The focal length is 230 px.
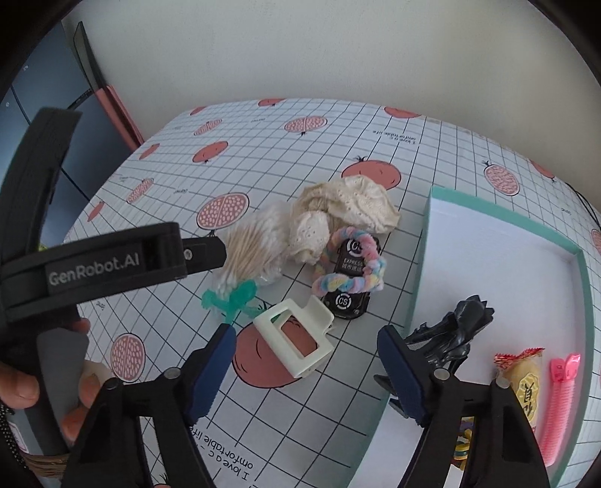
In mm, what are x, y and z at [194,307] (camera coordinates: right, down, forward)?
(-108, 42, 205)

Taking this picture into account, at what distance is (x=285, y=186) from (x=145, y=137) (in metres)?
1.476

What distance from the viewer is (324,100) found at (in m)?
0.379

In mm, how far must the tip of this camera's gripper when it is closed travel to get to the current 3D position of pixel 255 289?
56

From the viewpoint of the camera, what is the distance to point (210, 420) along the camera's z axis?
0.487ft

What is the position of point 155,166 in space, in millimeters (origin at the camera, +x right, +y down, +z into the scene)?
(-325, -213, 394)

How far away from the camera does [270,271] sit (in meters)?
0.180

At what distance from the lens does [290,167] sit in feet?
0.922

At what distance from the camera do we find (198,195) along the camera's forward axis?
29.3cm

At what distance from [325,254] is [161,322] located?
0.181 metres

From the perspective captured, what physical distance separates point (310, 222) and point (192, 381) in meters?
0.133

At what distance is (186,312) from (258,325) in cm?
9.9

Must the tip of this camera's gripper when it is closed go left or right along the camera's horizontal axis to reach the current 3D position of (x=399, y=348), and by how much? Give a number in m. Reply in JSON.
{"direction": "right", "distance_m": 0.039}

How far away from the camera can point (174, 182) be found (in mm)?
330

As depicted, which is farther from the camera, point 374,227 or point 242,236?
point 242,236

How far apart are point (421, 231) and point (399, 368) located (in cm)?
15.8

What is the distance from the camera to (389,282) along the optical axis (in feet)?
0.600

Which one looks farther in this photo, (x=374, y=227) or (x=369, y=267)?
(x=374, y=227)

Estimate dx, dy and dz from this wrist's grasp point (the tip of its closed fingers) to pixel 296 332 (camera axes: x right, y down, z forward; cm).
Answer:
(-0.7, 1.7, 4.7)

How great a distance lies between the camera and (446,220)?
0.195 metres

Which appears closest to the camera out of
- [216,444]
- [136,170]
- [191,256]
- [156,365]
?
[191,256]

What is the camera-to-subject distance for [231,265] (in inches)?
7.34

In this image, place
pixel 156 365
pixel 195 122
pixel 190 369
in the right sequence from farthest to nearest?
pixel 195 122 → pixel 156 365 → pixel 190 369

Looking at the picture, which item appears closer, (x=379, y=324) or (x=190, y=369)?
(x=190, y=369)

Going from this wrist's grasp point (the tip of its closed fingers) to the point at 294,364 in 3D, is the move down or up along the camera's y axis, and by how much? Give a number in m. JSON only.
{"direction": "down", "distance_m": 0.026}

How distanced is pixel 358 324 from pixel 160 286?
0.704 ft

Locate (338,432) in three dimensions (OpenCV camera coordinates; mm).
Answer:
(24, 121, 133)
